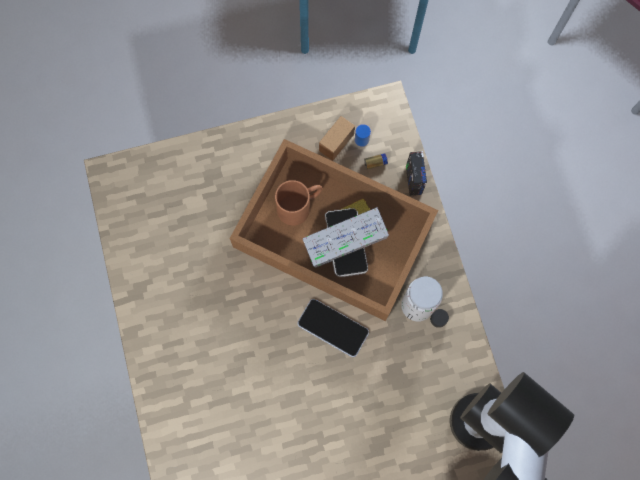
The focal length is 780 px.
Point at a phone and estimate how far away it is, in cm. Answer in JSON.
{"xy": [333, 327], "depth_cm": 170.6}
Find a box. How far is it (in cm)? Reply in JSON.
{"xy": [336, 138], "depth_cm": 177.9}
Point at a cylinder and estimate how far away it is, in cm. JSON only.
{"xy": [362, 135], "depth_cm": 178.5}
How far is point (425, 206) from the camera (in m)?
1.713
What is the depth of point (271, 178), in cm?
175.0
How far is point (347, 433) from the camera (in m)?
1.653
